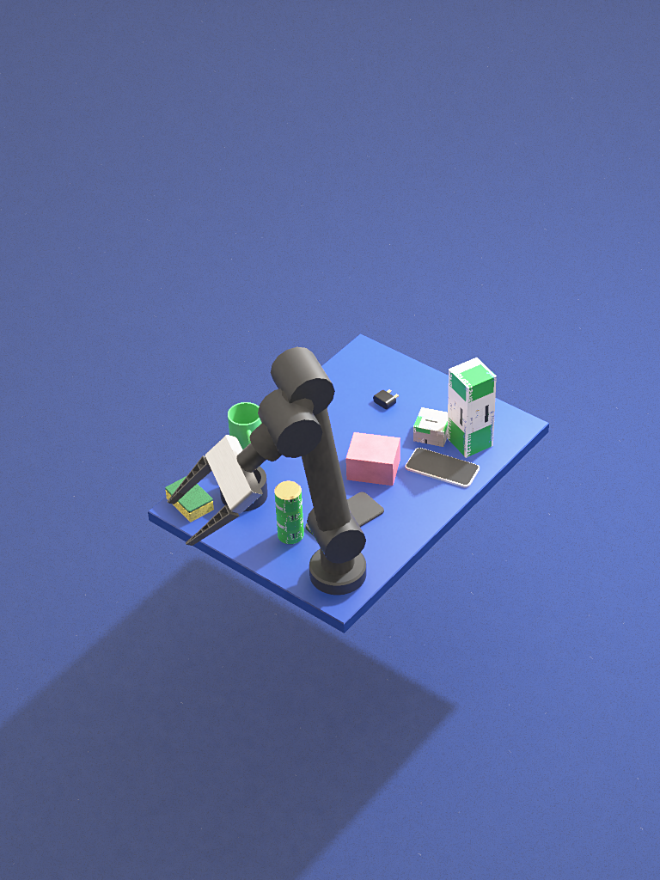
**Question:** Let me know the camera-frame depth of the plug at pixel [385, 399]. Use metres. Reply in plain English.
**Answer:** I'd say 3.83m.

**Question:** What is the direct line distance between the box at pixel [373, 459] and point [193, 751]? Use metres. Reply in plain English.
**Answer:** Just about 0.85m.

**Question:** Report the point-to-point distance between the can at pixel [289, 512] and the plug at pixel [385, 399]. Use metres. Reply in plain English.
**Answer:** Roughly 0.47m in a straight line.

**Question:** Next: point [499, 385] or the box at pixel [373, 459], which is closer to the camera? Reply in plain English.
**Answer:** That would be the box at pixel [373, 459].

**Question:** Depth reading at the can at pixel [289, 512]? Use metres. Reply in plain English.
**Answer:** About 3.48m from the camera.

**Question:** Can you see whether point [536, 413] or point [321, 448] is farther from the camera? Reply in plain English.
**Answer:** Looks like point [536, 413].

